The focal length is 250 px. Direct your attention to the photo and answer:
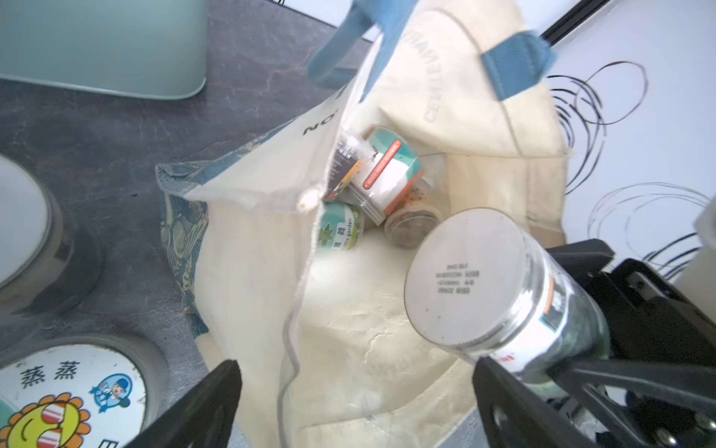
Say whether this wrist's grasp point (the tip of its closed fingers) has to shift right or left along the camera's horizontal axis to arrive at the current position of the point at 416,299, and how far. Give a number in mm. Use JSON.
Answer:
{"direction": "right", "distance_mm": 39}

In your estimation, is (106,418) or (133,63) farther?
(133,63)

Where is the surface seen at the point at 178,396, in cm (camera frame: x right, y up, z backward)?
(-15.3, -13.7, -21.6)

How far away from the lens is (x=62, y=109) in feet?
0.76

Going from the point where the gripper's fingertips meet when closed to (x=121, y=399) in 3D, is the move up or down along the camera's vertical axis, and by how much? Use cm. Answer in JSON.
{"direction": "down", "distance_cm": 4.1}

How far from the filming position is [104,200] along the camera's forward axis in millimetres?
228

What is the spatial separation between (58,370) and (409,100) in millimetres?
313

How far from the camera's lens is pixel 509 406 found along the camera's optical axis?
0.242 ft

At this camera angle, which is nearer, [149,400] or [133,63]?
[149,400]

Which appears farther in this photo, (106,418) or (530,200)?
(530,200)

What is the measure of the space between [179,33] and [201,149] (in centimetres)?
10.4

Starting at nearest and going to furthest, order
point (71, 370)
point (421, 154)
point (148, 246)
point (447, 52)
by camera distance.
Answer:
point (71, 370) → point (447, 52) → point (148, 246) → point (421, 154)

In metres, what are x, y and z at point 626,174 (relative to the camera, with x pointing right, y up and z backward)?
(0.586, 0.106, -0.541)

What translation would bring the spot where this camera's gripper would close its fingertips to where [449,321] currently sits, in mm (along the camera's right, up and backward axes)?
(51, 2, -41)

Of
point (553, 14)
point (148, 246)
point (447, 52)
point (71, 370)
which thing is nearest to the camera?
point (71, 370)

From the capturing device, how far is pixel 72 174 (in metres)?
0.22

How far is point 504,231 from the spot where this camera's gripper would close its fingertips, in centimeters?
10.4

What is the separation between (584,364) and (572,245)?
10.6 centimetres

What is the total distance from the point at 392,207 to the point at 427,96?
124 millimetres

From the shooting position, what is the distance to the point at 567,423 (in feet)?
0.20

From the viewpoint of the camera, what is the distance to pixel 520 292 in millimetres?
118

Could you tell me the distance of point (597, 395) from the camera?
146 millimetres

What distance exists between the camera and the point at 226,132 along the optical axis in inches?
11.94

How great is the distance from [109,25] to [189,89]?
0.08 metres

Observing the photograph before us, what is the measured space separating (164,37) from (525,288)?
31.2cm

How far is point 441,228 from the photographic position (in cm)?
17.1

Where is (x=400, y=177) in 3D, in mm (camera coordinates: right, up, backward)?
(54, 55, -300)
